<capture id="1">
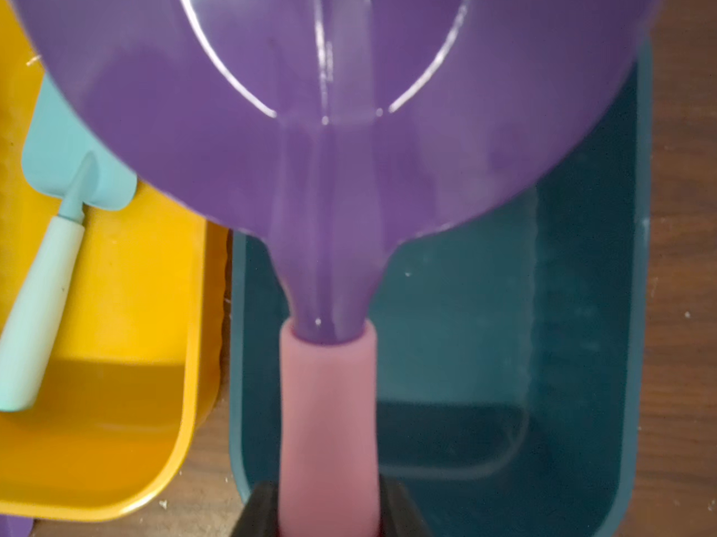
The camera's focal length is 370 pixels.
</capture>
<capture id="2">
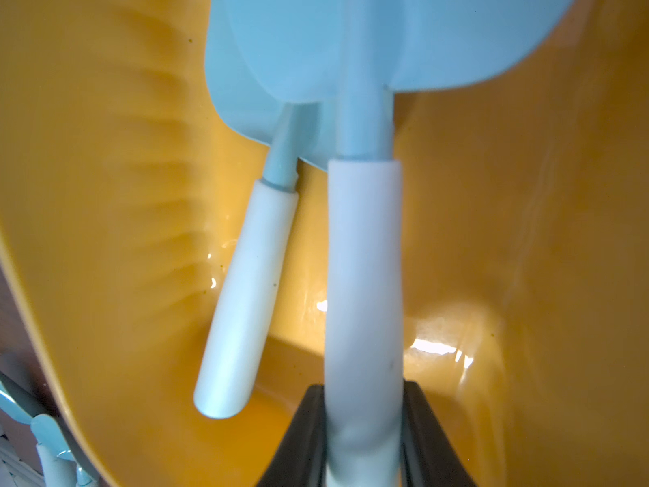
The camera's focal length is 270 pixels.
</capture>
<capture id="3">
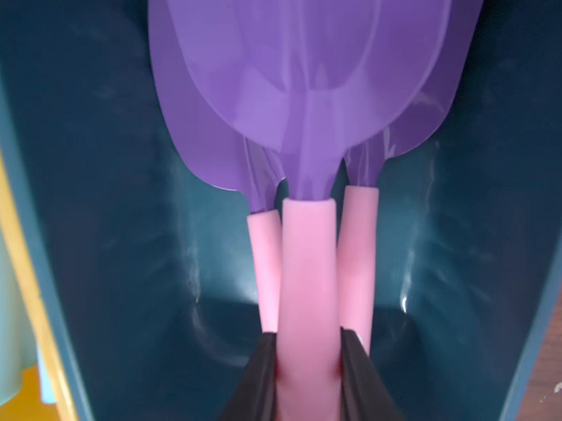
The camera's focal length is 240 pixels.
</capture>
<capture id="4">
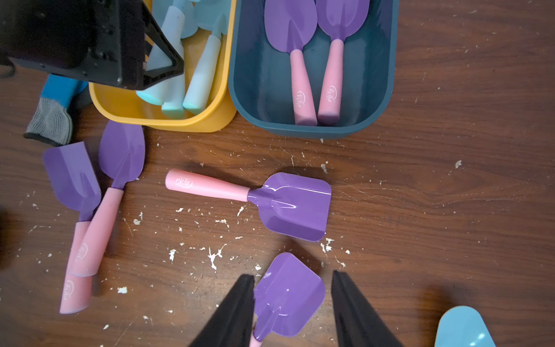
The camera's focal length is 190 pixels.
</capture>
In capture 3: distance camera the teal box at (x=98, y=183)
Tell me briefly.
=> Roughly 8.5cm from the viewpoint.
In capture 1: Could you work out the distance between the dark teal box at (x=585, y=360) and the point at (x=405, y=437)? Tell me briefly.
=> 9.7cm or so.
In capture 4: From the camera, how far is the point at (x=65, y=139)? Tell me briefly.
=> About 28.5cm.
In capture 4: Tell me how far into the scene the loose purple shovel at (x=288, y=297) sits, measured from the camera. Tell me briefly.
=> Around 23.2cm.
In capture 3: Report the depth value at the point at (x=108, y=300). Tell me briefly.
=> Around 9.0cm.
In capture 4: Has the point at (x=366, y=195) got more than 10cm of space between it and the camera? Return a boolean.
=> True
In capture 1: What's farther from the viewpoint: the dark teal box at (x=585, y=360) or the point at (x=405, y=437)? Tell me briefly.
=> The point at (x=405, y=437), by depth.
